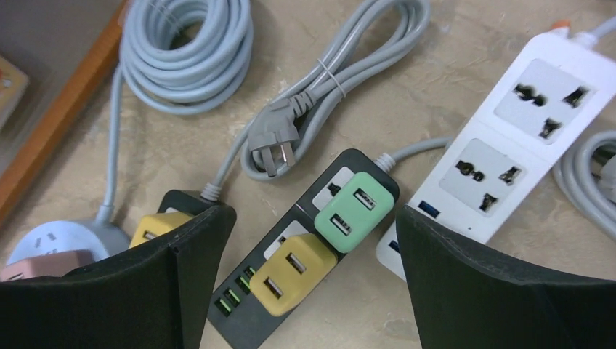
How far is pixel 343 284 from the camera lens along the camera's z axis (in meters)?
0.234

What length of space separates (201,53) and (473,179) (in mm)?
197

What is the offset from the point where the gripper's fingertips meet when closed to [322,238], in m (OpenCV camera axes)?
(0.007, 0.021, 0.047)

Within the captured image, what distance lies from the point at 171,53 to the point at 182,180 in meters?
0.102

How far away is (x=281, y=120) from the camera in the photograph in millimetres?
210

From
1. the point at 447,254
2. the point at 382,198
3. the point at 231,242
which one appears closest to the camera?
the point at 447,254

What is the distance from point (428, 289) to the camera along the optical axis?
109mm

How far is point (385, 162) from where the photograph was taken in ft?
0.733

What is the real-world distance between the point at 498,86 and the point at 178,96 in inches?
8.34

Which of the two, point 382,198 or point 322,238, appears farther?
point 322,238

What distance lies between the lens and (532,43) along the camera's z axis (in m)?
0.164

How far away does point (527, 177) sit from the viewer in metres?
0.171

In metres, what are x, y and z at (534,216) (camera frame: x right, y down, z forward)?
(0.151, 0.025, 0.215)

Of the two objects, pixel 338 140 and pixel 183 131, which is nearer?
pixel 338 140

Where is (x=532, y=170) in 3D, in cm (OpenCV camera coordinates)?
(11.9, -0.5, 16.9)

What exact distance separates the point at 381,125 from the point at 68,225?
260 millimetres

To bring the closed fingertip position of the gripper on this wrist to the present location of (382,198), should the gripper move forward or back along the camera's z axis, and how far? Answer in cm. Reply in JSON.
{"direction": "forward", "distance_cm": 2.5}

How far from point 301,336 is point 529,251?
0.172 metres

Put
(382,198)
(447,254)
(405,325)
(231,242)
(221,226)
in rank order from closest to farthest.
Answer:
(447,254) → (221,226) → (382,198) → (405,325) → (231,242)

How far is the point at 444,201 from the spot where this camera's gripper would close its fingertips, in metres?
0.087

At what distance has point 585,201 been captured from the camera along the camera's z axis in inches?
7.75

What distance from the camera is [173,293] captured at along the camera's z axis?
0.095m

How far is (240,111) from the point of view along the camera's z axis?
0.864 ft

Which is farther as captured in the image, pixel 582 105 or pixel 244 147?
pixel 244 147

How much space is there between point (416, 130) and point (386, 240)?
0.088 metres

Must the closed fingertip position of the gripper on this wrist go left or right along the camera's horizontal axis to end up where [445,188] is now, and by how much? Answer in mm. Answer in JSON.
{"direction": "right", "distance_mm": 79}

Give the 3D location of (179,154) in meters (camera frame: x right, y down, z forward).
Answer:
(-0.116, -0.022, 0.270)
